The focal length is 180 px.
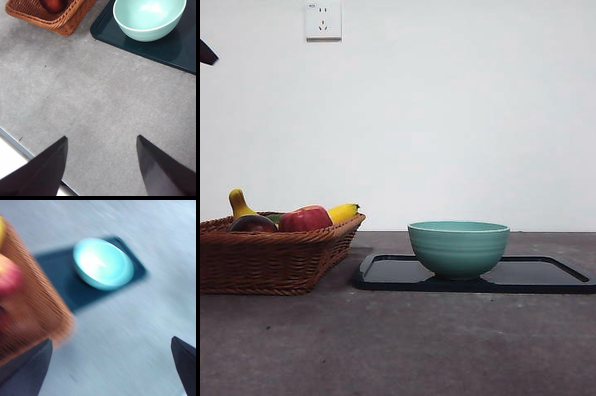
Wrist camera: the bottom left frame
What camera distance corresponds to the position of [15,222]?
45.7cm

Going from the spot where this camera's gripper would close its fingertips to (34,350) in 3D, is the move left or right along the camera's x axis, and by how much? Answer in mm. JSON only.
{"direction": "left", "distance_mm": 45}

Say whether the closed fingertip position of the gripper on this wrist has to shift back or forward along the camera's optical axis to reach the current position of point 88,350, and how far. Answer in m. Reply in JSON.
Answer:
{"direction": "forward", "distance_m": 0.227}

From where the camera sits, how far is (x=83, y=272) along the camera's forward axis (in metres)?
0.369

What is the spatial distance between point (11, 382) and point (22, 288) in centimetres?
29.1

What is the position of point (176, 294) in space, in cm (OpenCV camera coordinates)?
(21.7, -0.8, 49.9)

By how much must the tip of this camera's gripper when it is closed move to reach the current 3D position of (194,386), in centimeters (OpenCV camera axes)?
(3.8, 1.5, -3.2)

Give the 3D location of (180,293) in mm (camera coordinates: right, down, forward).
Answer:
(231, -12, 506)

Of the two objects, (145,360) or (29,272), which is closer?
(29,272)

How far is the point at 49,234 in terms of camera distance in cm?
47.1

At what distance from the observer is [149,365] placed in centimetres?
37.0

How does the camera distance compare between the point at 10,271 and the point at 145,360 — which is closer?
the point at 10,271

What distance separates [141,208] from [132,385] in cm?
60.4

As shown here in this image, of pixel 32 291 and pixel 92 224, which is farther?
pixel 92 224

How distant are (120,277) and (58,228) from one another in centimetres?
22.4

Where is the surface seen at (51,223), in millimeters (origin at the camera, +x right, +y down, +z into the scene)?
(-119, -195, 495)

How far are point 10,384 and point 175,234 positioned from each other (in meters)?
0.714

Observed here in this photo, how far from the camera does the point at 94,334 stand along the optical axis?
0.368 m

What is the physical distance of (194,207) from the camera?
83.1 centimetres

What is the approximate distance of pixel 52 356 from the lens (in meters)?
0.326

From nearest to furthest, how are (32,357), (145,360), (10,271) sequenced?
(32,357), (10,271), (145,360)

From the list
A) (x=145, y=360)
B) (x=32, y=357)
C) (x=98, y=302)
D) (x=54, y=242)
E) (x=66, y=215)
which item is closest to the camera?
(x=32, y=357)

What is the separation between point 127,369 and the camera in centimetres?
35.2

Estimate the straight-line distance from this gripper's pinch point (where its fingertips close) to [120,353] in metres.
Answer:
0.257

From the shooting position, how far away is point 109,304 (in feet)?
1.371

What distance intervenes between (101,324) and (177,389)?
199 millimetres

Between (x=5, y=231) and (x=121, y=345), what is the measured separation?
0.311m
